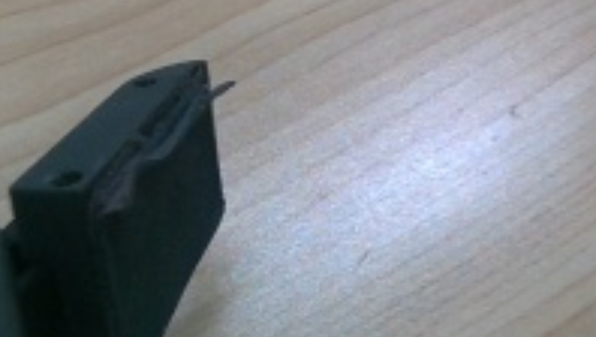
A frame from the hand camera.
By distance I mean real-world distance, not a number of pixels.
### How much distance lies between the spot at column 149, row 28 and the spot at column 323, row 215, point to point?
58 millimeters.

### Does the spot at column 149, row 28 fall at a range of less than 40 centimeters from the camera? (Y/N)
Y.

